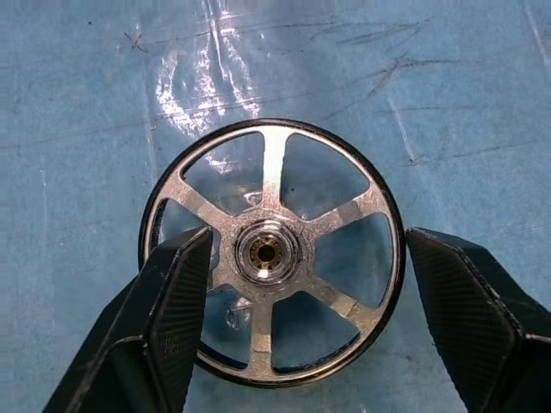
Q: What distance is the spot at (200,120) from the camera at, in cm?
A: 13.8
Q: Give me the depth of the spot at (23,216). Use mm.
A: 129
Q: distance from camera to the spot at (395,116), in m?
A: 0.140
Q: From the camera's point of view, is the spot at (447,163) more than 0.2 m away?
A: No.
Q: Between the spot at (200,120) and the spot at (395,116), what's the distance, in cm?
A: 8.1
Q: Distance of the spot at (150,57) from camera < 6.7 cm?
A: No.
